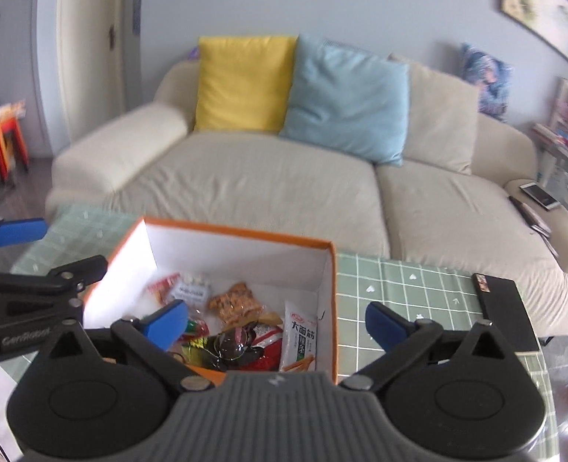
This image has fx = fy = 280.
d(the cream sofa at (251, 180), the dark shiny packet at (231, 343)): 48.1 centimetres
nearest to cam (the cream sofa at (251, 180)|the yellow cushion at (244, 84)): The cream sofa
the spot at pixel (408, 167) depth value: 88.5 centimetres
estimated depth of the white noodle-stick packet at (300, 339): 35.1 centimetres
